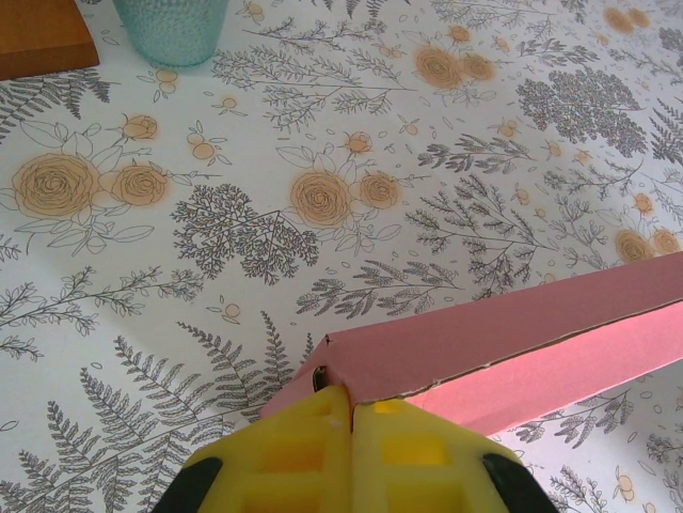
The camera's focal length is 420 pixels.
How much more must the gripper move forward for its fingers to be level with the teal plastic cup?
Options: 20cm | 73cm | 38cm
20cm
how far is the paper box at (x=492, y=363) off the gripper centerline, left or right?
Options: right by 3cm | left by 3cm
right by 3cm
How far must the end effector move forward until its tips are level with the paper box at (x=492, y=363)? A rough figure will do.
1cm
If I wanted my jaws lined up with the teal plastic cup, how far would I slide sideways?
Options: right by 10cm | left by 10cm
left by 10cm
